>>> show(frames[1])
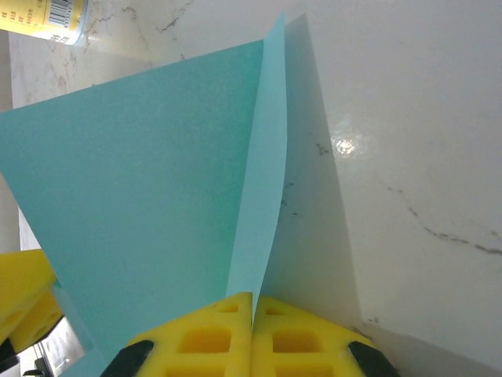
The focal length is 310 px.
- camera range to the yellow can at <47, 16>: 18.5 centimeters
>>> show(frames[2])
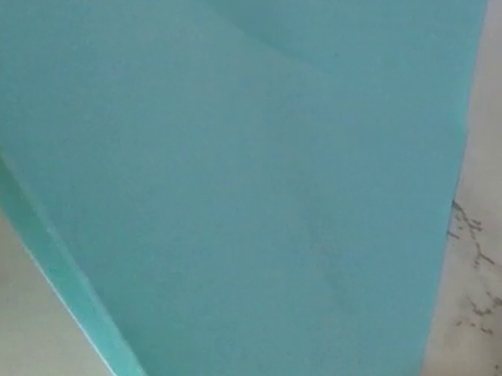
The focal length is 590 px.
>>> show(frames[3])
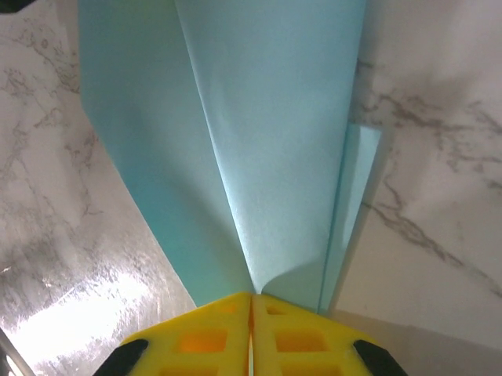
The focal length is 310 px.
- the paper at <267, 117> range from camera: 8.1 centimeters
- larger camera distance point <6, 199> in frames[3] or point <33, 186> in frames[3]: point <6, 199> in frames[3]
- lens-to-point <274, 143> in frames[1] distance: 8.7 centimeters
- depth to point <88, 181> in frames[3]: 13.3 centimeters
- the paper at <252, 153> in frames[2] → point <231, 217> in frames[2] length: 1.0 centimeters
